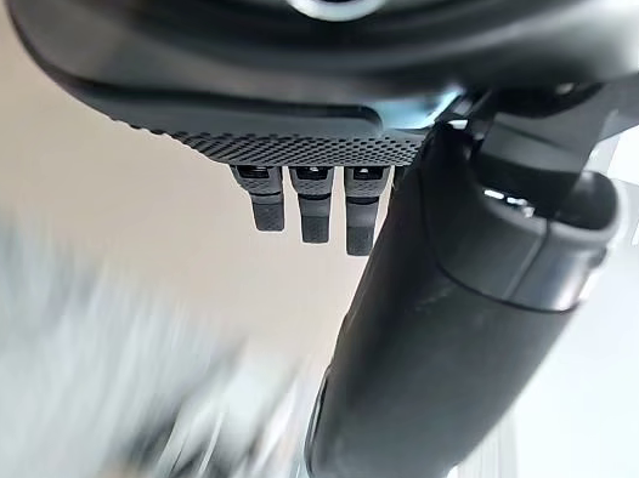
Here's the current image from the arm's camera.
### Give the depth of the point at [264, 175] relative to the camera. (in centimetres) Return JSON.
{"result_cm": 13.1}

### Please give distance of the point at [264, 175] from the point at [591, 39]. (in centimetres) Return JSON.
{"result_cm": 10.2}

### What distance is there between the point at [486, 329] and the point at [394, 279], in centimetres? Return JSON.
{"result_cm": 1.8}

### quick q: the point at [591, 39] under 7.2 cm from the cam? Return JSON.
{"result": true}

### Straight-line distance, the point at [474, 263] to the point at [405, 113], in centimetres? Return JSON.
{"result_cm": 2.9}

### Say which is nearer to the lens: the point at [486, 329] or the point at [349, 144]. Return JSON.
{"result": "point at [486, 329]"}

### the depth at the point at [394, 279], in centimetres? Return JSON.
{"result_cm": 6.8}

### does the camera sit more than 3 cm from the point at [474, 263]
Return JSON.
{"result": true}

